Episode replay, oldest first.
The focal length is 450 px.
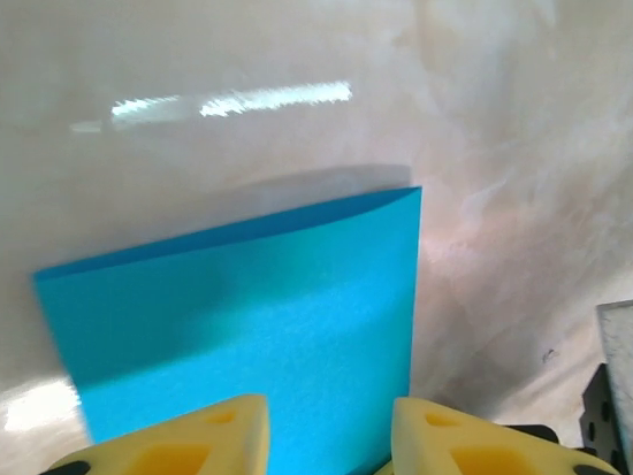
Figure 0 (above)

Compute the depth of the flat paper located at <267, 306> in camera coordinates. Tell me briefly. Looks like 0.114 m.
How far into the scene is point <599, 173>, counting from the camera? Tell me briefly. Depth: 0.178 m.
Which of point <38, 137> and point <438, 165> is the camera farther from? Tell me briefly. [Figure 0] Looks like point <438, 165>.
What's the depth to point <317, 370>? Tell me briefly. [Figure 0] Looks like 0.130 m.
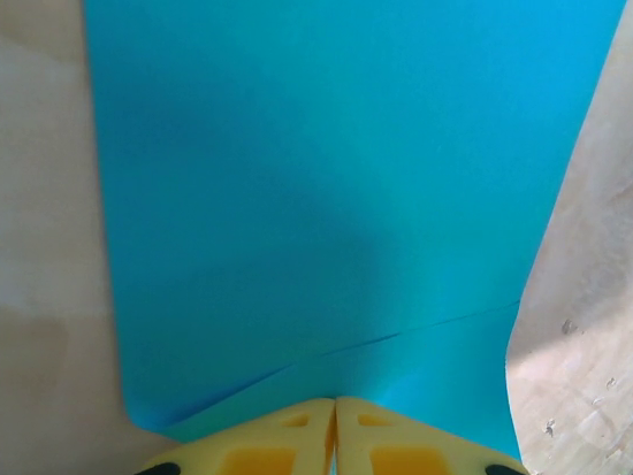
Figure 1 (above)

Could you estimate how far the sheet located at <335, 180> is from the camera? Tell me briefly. Looks like 0.069 m.
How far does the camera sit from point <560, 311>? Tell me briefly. Depth: 0.135 m.
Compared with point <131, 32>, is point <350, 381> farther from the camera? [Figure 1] yep
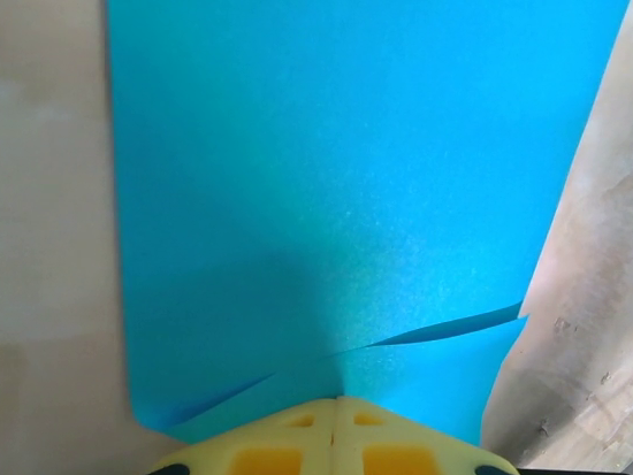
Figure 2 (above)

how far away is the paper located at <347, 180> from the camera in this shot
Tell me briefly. Looks like 0.070 m.
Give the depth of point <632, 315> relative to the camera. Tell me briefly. Depth: 0.180 m.
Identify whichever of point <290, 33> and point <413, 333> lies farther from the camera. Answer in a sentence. Point <413, 333>, it's more distant.
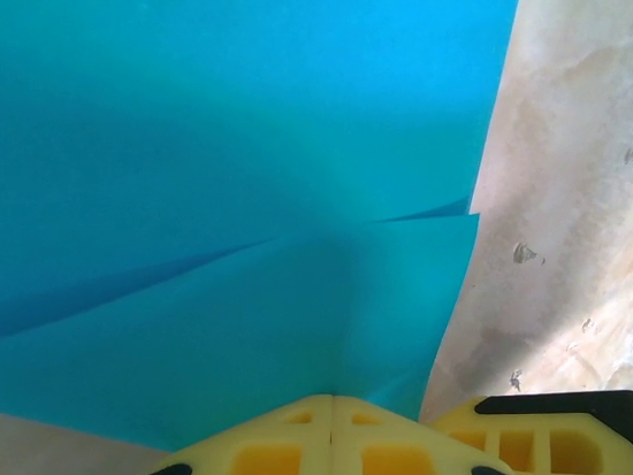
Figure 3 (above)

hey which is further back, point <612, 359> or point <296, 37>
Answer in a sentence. Point <612, 359> is more distant.
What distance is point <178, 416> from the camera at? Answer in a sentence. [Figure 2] That's 0.070 m.
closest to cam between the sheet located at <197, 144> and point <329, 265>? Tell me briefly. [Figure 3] The sheet located at <197, 144>, I think.
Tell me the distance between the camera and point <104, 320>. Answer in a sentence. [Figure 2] The camera is 0.058 m from point <104, 320>.
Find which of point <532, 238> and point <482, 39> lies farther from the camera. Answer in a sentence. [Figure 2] Point <532, 238> is further away.
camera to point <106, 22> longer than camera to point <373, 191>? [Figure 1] nope
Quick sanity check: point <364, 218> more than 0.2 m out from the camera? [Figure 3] nope
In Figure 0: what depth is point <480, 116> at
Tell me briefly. Close to 0.135 m.
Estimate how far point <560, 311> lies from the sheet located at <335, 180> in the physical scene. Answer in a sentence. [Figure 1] They're about 0.102 m apart.
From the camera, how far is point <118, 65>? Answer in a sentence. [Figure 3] I'd estimate 0.049 m.
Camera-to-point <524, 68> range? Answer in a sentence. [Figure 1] The camera is 0.082 m from point <524, 68>.
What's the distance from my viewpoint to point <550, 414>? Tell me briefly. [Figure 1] 0.168 m or so.
